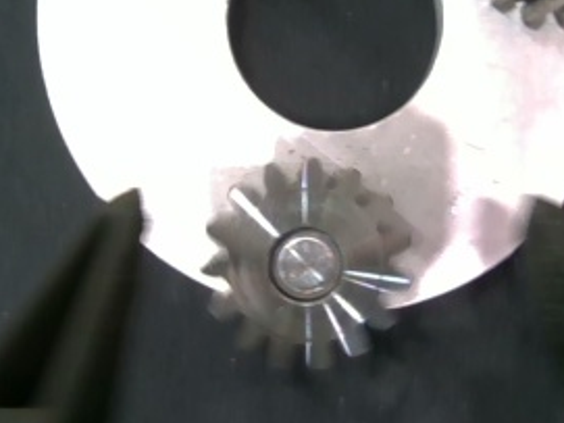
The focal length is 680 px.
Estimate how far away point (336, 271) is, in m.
0.127
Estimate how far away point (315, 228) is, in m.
0.127
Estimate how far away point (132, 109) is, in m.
0.155
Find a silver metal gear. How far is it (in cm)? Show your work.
Location: (313, 234)
Edges: (300, 345), (319, 163)
Span in pixels = sqrt((319 - 300)**2 + (345 - 163)**2) = 183 px
Real span ~ 3.6 cm
Depth = focal length * real span / span in pixels = 680 * 3.6 / 183 = 13.4 cm
